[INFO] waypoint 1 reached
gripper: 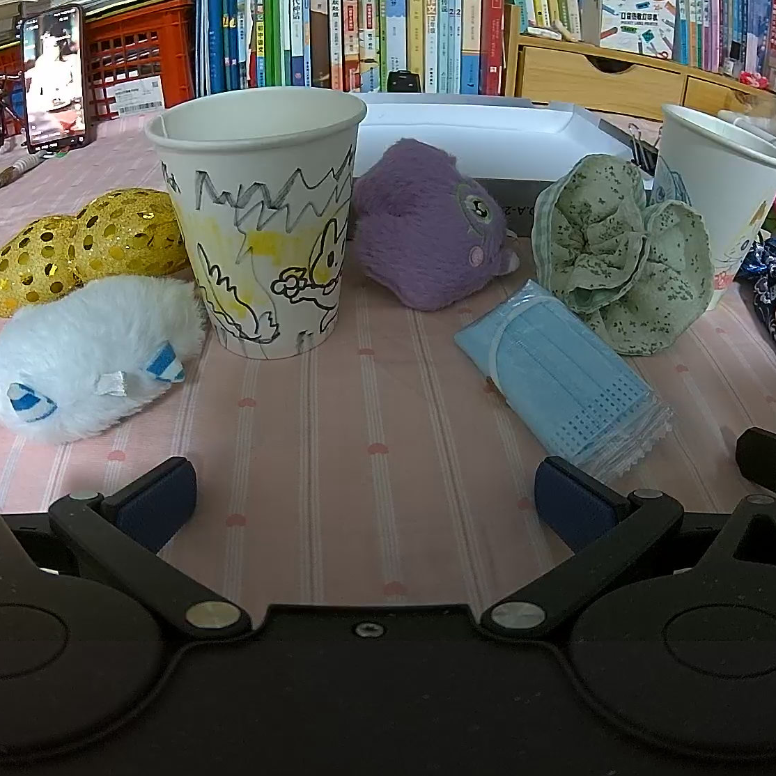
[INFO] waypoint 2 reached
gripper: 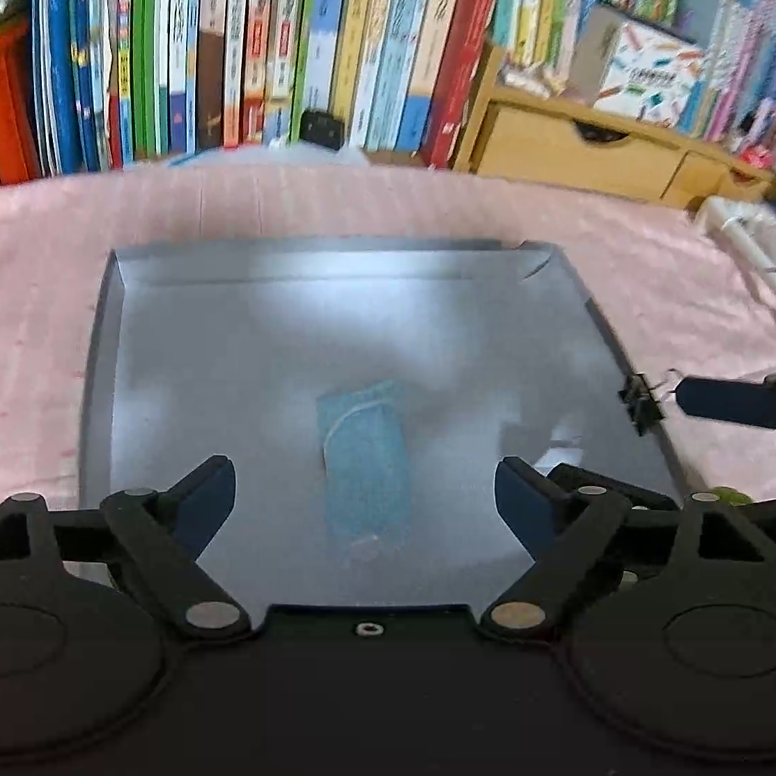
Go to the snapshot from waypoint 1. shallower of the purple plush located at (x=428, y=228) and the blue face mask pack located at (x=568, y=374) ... The blue face mask pack.
